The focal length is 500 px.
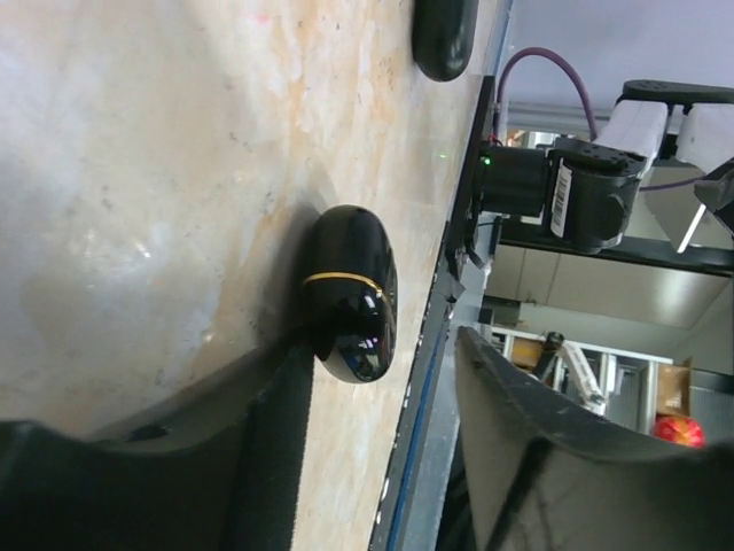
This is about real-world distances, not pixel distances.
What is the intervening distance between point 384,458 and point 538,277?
14.766ft

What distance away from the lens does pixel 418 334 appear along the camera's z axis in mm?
357

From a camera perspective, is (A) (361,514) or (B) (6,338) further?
(A) (361,514)

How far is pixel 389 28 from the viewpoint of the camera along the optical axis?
0.603 feet

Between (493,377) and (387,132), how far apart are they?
0.419ft

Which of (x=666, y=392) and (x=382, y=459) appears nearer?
(x=382, y=459)

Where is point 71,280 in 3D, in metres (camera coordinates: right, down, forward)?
(-0.041, 0.001, 0.071)

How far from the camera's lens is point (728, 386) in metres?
3.813

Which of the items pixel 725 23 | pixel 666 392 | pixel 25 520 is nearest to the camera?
pixel 25 520

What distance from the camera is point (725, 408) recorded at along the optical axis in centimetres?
370.9

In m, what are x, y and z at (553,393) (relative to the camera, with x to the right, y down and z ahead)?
(0.037, 0.024, 0.098)

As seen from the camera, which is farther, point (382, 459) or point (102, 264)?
point (382, 459)

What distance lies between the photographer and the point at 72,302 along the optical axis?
0.234 ft

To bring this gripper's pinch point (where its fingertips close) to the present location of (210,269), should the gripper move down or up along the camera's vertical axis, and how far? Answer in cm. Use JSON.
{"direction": "up", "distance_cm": 2.1}

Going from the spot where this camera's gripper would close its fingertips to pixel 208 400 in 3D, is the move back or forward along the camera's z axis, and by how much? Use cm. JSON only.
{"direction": "back", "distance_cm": 5.6}

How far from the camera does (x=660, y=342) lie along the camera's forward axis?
424.9 cm

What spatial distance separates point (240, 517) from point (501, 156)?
16.42 inches

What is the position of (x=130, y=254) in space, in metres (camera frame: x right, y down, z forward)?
(-0.038, -0.003, 0.080)

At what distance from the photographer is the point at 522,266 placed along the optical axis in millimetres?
4552

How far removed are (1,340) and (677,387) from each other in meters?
4.194

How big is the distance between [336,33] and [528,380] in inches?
4.23

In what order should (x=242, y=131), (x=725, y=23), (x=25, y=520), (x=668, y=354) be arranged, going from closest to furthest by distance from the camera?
(x=25, y=520) → (x=242, y=131) → (x=725, y=23) → (x=668, y=354)

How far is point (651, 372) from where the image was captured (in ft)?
11.545

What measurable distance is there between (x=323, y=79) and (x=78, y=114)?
0.083 m

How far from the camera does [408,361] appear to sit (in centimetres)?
34.0

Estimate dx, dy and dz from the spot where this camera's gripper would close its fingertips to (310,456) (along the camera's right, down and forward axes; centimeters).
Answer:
(-2.6, 4.6, 3.0)

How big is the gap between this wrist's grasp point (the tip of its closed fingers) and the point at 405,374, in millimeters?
194
